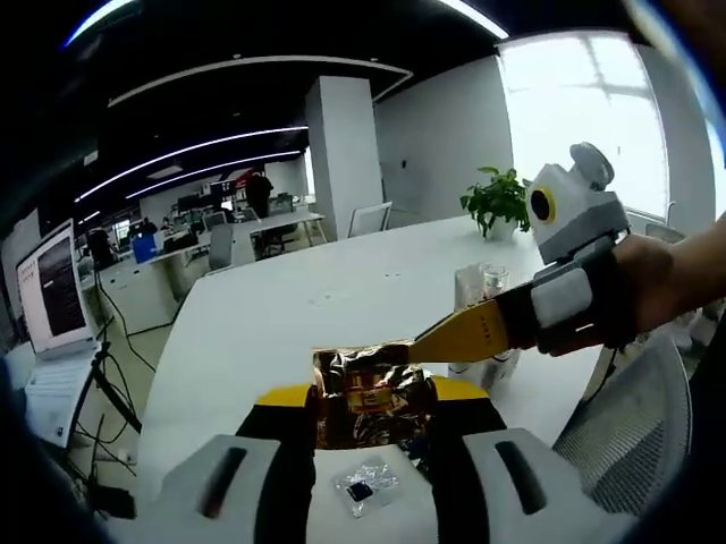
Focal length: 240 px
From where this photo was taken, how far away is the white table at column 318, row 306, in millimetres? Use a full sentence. Along the camera's viewing axis, the white table at column 318, row 306 is 604mm out.
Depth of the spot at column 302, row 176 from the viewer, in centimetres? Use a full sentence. The depth of the spot at column 302, row 176 is 565.5cm.
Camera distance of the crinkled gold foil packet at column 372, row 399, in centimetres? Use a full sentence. Seen from the camera, the crinkled gold foil packet at column 372, row 399 lies at a depth of 10.0cm.
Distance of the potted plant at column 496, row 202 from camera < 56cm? No.
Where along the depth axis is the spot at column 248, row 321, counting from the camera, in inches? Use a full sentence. The depth of the spot at column 248, row 321 is 22.0in.
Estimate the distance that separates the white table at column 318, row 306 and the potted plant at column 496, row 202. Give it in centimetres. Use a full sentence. The potted plant at column 496, row 202 lies at a distance from the white table at column 318, row 306 of about 82.5cm.
